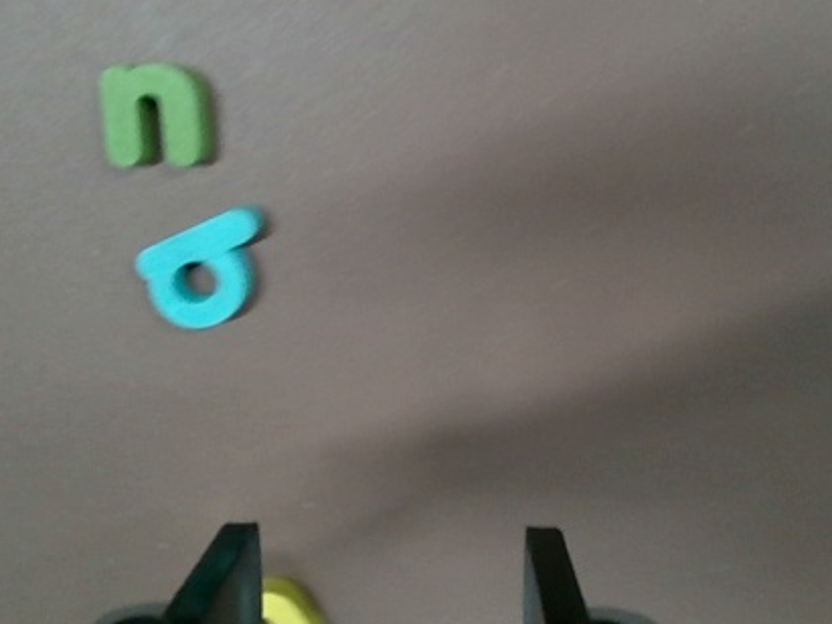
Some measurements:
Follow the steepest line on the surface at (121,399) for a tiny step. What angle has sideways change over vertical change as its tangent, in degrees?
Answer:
90 deg
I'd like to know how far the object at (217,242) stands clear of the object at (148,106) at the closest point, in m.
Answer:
0.013 meters
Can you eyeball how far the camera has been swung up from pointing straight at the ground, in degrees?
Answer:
15 deg
